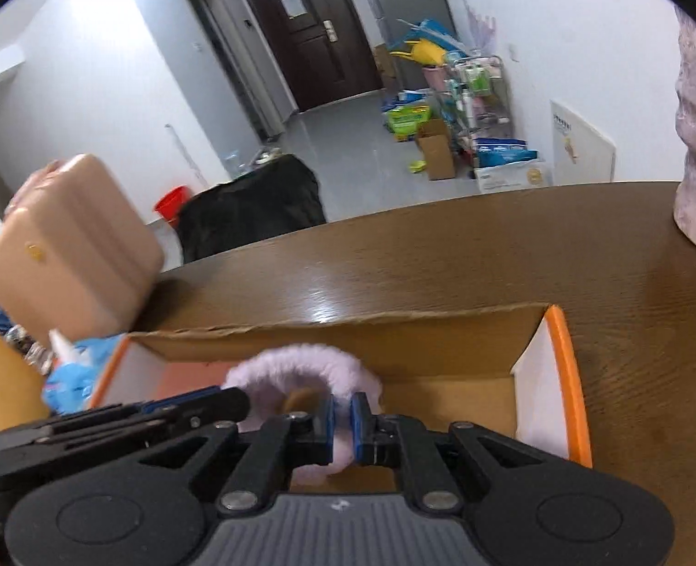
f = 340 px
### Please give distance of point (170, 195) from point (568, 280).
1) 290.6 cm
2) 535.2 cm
1) 290.6 cm

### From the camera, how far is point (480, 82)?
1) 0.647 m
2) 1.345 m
2) 1.345 m

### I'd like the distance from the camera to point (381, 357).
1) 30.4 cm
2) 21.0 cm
2) 21.0 cm

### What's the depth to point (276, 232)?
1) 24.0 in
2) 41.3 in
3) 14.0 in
2) 41.3 in

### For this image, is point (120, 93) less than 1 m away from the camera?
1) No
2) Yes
1) No

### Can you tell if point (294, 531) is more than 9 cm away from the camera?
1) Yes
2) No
2) No

